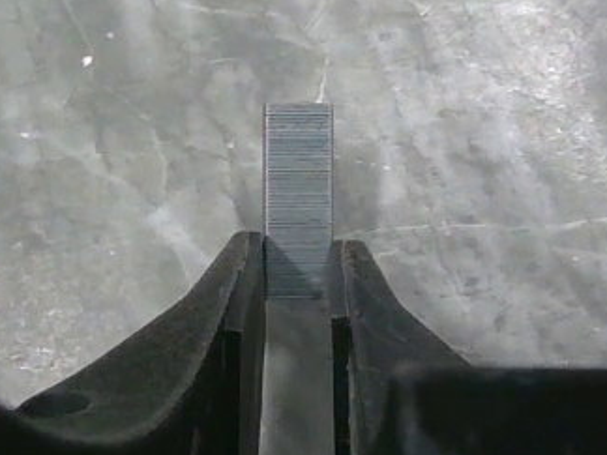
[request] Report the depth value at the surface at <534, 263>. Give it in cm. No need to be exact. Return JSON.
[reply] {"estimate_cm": 16}
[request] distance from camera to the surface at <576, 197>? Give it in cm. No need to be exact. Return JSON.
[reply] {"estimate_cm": 16}
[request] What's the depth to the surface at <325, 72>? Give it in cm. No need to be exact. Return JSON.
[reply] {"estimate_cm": 17}
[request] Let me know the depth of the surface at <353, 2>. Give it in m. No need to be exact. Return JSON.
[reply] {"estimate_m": 0.18}
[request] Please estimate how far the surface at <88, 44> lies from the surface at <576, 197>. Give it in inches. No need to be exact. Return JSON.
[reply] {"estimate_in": 4}
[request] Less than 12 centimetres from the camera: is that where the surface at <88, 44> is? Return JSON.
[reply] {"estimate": false}
